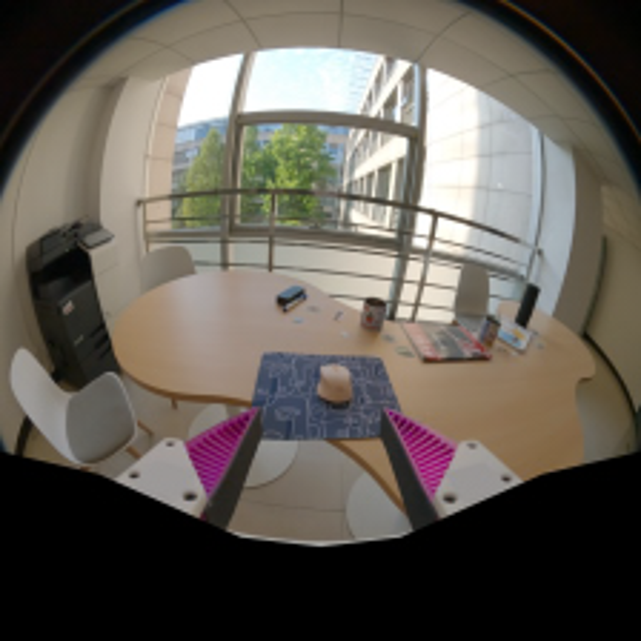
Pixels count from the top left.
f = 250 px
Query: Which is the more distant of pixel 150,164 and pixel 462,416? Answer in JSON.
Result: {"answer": "pixel 150,164"}
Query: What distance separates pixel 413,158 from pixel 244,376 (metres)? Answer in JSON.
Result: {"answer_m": 2.03}
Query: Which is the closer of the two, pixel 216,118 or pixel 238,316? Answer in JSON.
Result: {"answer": "pixel 238,316"}
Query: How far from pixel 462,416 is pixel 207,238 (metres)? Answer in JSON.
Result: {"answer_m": 2.24}
